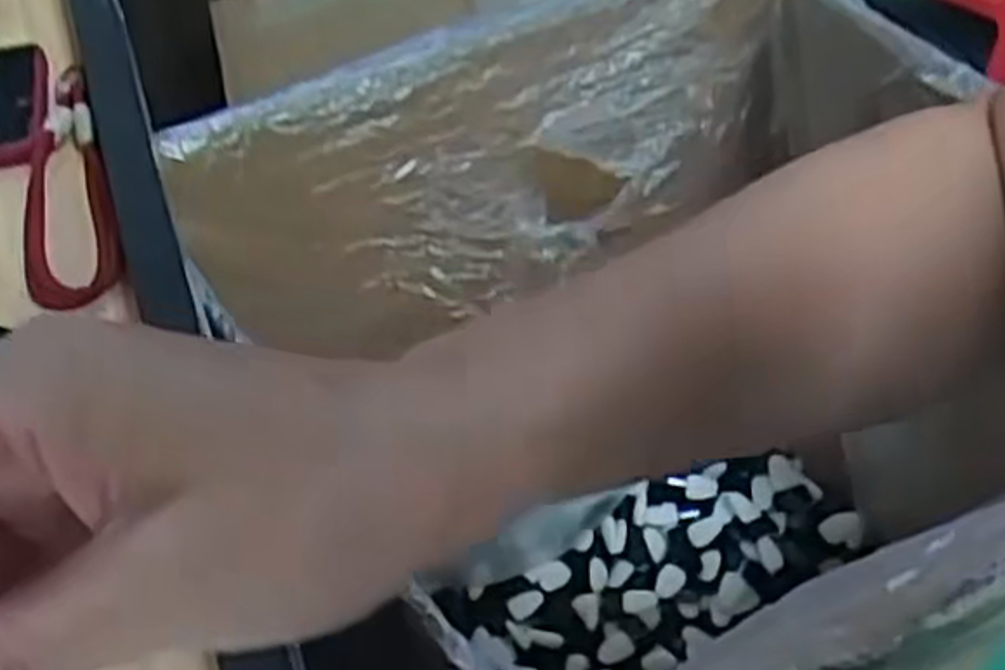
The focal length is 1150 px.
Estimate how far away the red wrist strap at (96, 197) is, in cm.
51.0
